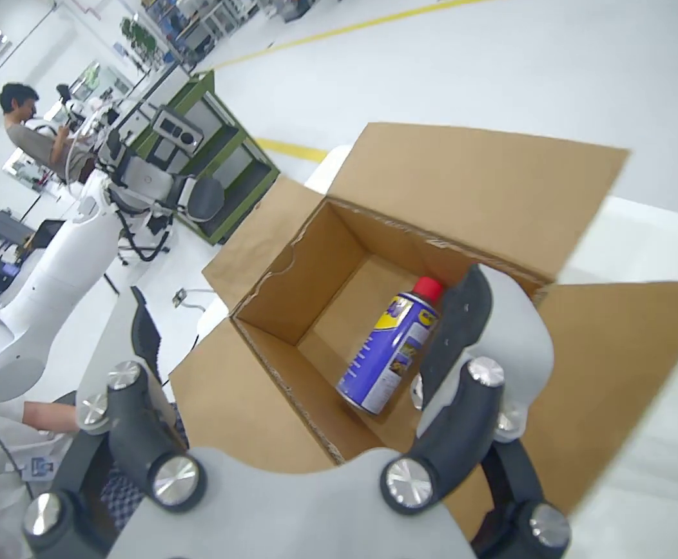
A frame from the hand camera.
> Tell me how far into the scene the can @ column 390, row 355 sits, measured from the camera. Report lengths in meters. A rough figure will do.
0.40 m
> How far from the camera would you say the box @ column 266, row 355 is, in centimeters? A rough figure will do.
39 cm
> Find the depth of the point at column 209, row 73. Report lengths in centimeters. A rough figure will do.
138 cm
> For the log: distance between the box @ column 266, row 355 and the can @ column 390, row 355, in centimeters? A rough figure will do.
16 cm
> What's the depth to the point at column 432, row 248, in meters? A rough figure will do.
0.35 m
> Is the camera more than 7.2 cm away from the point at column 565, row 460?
yes
